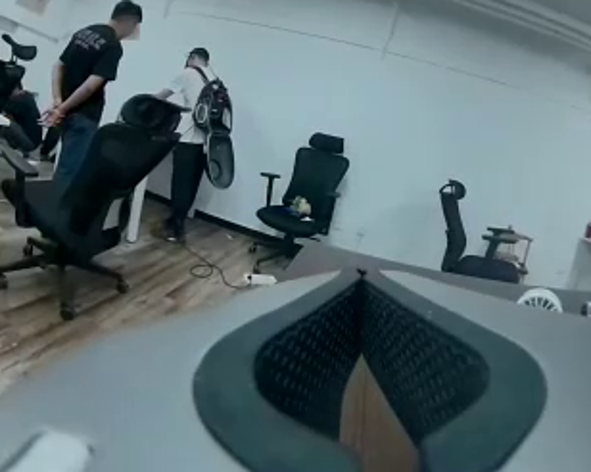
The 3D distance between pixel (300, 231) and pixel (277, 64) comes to 1.7 m.
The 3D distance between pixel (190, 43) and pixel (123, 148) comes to 2.4 m.
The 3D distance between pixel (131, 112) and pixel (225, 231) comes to 2.0 m.
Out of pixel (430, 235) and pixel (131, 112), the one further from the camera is pixel (430, 235).
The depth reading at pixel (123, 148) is 1.1 m.
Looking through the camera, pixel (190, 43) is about 2.7 m away.
